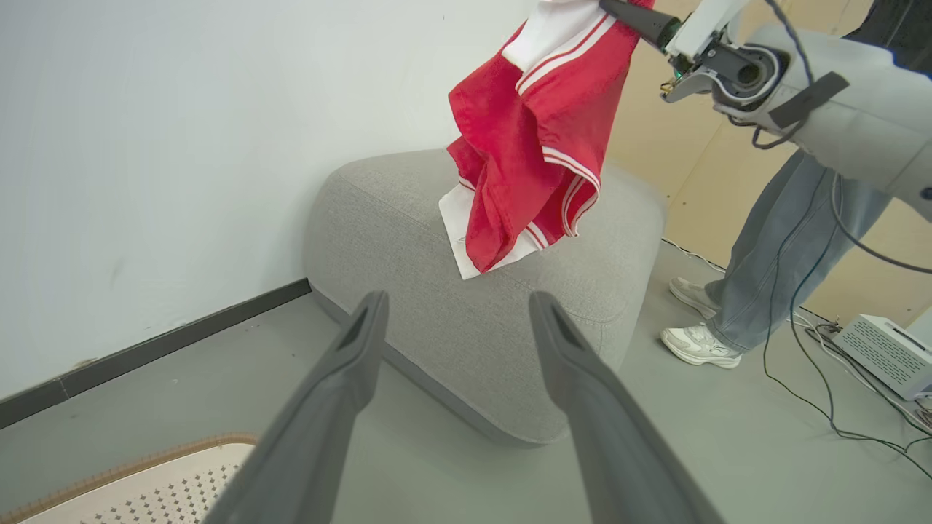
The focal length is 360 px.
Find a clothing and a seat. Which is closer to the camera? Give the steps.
Clothing: pixel (531, 145), depth ≈ 36.1 cm
Seat: pixel (407, 219), depth ≈ 52.0 cm
Compare the depths: 36.1 < 52.0
Closer: clothing
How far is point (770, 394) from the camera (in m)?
0.998
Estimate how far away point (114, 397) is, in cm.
49.7
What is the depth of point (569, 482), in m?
0.596
